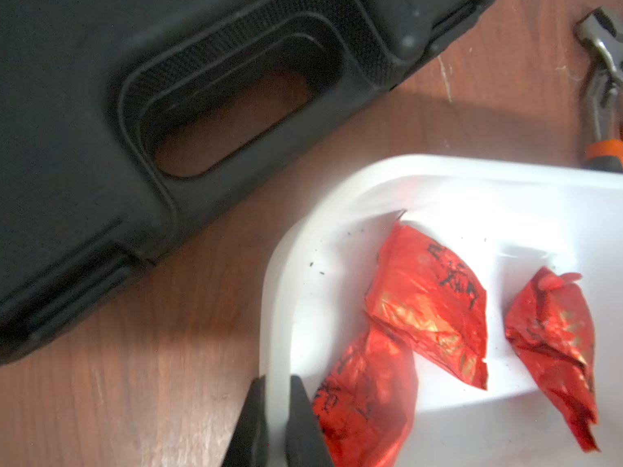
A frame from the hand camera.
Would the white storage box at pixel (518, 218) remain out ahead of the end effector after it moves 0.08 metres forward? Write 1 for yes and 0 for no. 1
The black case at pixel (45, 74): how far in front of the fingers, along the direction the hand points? about 1.6 centimetres
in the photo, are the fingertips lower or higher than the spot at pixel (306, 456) higher
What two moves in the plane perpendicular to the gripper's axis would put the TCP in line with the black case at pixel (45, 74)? 5.9 centimetres to the left, 9.0 centimetres up
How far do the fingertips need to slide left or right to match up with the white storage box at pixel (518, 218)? 15.5 centimetres to the right
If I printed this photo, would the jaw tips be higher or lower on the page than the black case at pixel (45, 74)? lower
